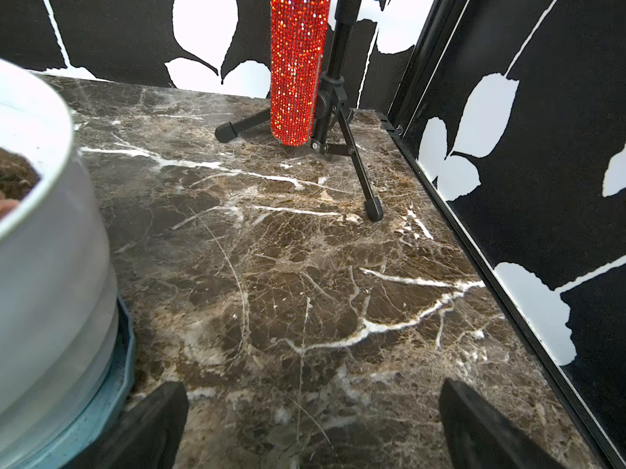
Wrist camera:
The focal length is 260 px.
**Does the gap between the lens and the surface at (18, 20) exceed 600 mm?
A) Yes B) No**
B

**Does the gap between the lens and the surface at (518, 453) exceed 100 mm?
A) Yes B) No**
B

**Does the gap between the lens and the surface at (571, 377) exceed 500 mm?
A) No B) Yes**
A

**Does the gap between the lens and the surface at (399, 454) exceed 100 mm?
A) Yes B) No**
A

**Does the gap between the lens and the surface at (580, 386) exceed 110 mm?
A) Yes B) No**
A

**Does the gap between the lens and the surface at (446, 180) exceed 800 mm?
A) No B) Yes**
A

